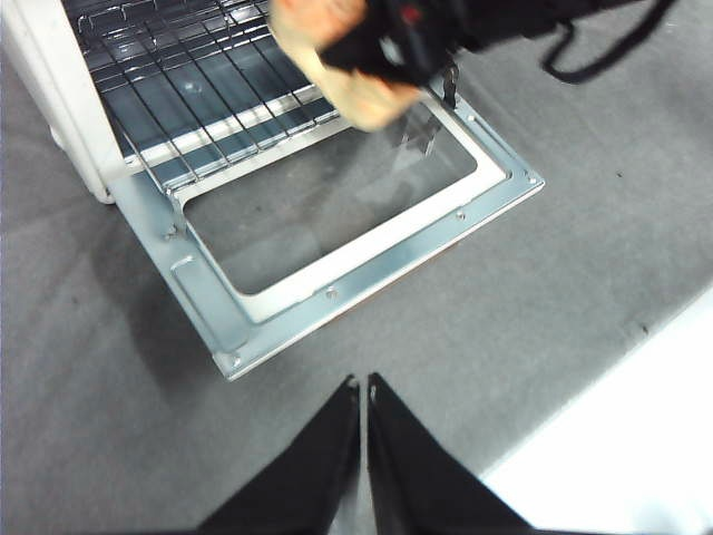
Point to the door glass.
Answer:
(334, 211)

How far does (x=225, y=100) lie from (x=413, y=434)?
39.0 cm

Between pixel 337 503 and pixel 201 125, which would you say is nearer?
pixel 337 503

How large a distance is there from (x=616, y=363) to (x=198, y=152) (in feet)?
1.17

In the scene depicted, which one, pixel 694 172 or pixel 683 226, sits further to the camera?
pixel 694 172

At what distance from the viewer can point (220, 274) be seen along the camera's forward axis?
331 millimetres

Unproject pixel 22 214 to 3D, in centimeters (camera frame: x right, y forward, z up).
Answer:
(-24.9, 37.0, 3.9)

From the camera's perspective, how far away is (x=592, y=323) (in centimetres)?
41.0

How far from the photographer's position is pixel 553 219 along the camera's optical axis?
45.2cm

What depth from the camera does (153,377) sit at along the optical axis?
333mm

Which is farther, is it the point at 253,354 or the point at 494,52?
the point at 494,52

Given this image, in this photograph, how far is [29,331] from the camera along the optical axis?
1.093 feet

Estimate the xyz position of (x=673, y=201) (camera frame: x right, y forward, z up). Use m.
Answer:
(0.296, 0.488, 0.064)

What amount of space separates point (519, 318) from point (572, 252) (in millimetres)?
86

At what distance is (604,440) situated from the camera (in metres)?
0.37

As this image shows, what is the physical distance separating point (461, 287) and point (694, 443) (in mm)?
206

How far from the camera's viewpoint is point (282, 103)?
40.6 cm

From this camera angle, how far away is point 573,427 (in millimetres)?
367
